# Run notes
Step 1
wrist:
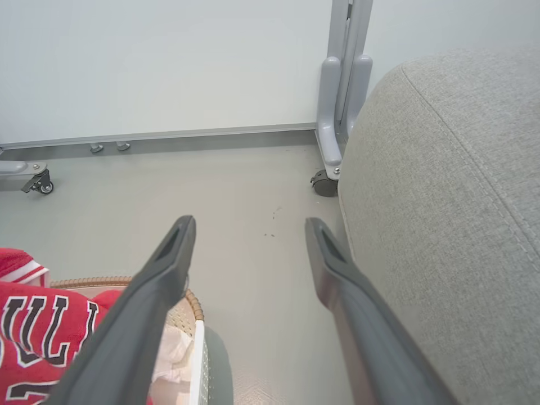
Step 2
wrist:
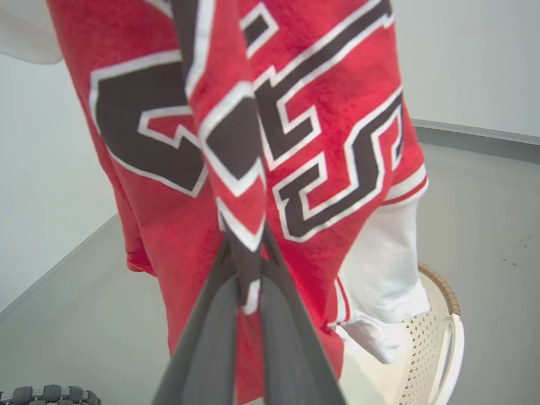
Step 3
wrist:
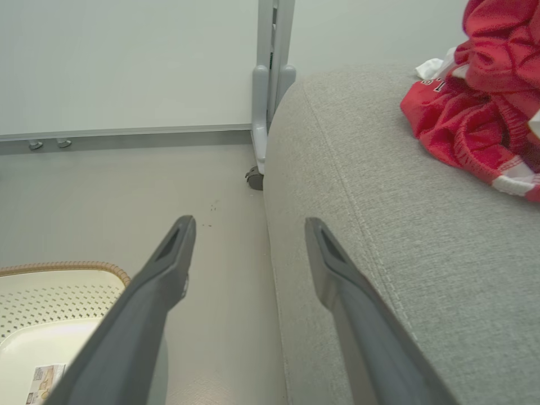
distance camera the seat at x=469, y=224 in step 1 It's 20.5 cm away.
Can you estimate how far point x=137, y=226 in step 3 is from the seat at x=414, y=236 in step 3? Just about 56.0 cm.
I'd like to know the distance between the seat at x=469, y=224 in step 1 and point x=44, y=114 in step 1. Looks like 90.3 cm.
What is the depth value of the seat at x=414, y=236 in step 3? 20.7 cm.
